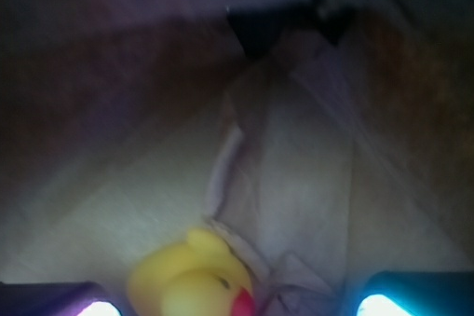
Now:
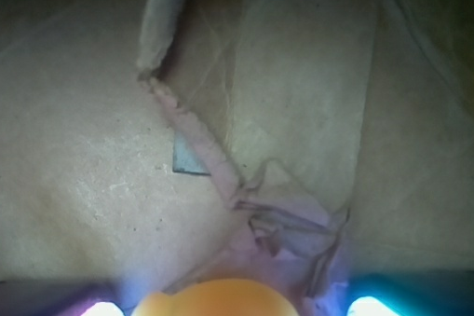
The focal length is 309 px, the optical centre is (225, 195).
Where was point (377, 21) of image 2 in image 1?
[353, 153]
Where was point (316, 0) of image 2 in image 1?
[310, 142]
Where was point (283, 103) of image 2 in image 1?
[294, 214]
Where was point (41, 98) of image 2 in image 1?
[131, 222]
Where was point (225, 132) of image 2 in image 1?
[258, 237]
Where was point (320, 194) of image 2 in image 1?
[324, 274]
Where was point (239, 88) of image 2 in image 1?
[264, 207]
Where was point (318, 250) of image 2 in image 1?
[326, 311]
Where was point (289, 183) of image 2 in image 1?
[302, 268]
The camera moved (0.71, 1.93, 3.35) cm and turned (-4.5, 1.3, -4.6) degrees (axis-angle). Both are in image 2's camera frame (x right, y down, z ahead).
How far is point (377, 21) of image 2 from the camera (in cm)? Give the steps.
Same point in image 1: (353, 153)
Lens distortion: too large to triangulate
Estimated depth ≈ 6.3 cm
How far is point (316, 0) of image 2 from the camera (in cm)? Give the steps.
Same point in image 1: (310, 142)
Lens distortion: too large to triangulate
Estimated depth ≈ 6.3 cm
